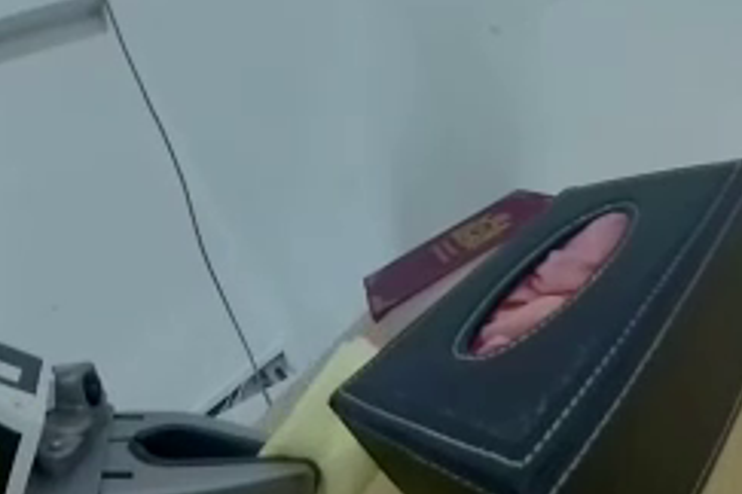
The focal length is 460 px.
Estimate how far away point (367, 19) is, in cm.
54.3
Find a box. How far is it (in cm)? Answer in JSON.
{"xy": [590, 434], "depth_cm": 13.0}
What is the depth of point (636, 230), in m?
0.196
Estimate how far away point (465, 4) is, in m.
0.473
